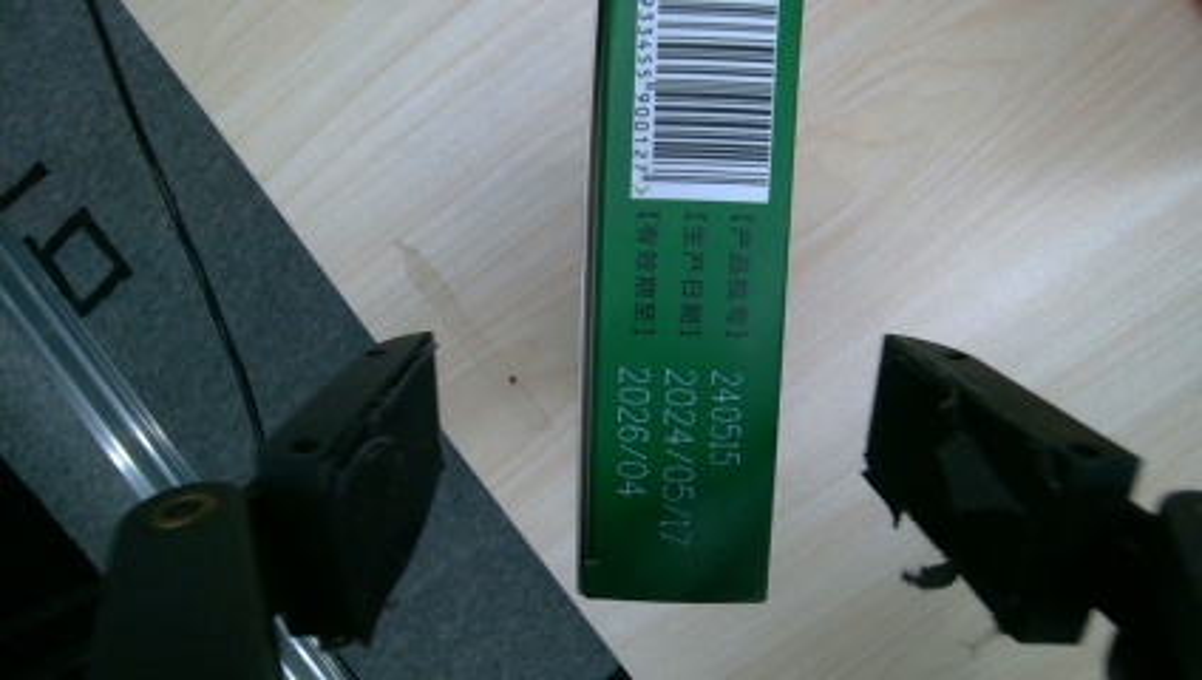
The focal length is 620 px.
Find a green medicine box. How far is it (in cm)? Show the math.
Position in the image: (695, 114)
Edge pixels: (587, 293), (783, 303)
Span in pixels = sqrt((783 - 587)**2 + (303 - 293)**2) = 196 px
Real span ~ 2.7 cm
Depth = focal length * real span / span in pixels = 620 * 2.7 / 196 = 8.5 cm
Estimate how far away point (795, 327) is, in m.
0.226
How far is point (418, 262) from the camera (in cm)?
23.3
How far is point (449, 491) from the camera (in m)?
0.914
